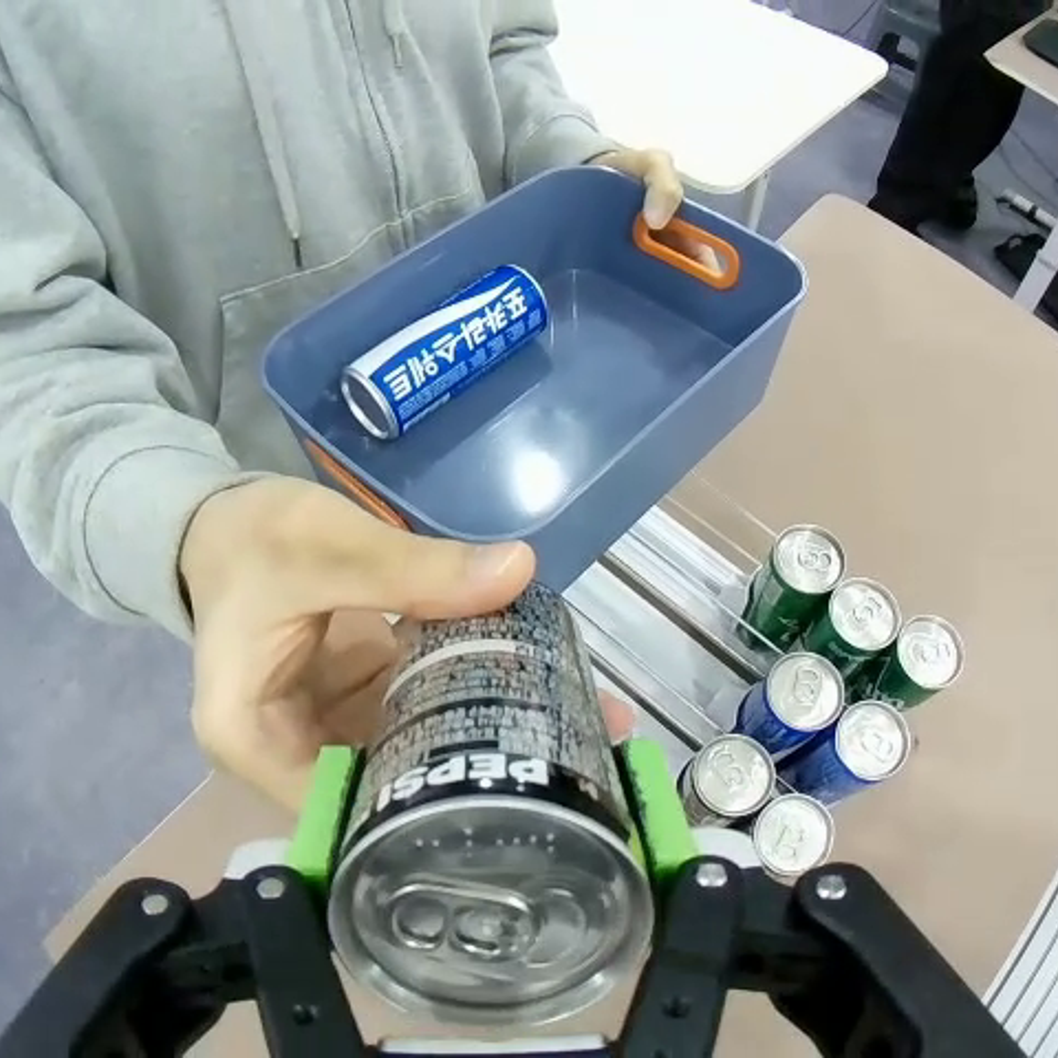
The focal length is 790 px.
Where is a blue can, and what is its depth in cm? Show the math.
Location: (494, 318)
Opposite edges: (353, 414), (539, 285)
Size in the image = sqrt((539 - 353)^2 + (414 - 285)^2) = 226 px
True size ≈ 14.0 cm
Distance = focal length * true size / size in the image = 790 * 14.0 / 226 = 48.9 cm
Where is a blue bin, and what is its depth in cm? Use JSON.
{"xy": [571, 439], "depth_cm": 47.4}
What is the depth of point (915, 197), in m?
1.869
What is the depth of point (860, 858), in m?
0.536
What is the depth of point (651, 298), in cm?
52.6
